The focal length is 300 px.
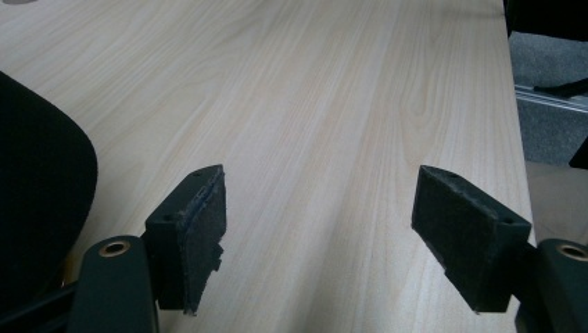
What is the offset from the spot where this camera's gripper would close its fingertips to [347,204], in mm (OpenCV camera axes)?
(22, 15, 66)

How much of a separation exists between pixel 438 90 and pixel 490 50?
3.33 inches

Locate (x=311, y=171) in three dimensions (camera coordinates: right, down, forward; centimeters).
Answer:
(1.1, 0.3, 19.4)

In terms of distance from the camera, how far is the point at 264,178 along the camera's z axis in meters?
0.191

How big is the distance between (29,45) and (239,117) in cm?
23.2

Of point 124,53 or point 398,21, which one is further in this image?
point 398,21

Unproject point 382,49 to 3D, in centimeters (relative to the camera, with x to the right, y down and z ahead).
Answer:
(8.0, -10.8, 27.5)

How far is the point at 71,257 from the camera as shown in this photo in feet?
0.528

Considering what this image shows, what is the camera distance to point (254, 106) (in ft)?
0.758

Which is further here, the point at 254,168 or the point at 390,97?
the point at 390,97

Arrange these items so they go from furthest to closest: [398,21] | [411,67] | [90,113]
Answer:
[398,21] → [411,67] → [90,113]

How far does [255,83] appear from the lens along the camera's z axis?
24.7 cm

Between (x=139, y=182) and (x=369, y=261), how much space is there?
0.147 meters

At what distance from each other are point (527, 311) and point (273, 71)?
0.761 ft

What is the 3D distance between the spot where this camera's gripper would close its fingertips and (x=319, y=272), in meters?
0.064

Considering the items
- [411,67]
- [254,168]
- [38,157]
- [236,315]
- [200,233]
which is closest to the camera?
[200,233]

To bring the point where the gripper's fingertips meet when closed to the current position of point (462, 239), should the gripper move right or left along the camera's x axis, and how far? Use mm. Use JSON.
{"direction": "right", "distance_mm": 36}

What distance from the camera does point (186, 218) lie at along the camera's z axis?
0.072 m

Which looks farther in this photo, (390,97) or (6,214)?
(390,97)

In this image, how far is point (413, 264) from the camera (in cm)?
15.8

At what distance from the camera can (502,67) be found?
25.8cm

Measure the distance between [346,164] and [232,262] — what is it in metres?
0.093

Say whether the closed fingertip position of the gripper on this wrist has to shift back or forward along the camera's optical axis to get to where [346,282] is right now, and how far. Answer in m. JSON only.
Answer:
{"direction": "forward", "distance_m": 0.040}

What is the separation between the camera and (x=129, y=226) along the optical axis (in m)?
0.171

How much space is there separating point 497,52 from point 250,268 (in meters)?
0.284

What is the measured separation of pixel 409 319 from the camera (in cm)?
14.2

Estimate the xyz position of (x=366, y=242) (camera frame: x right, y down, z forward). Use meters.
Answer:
(0.040, 0.041, 0.166)
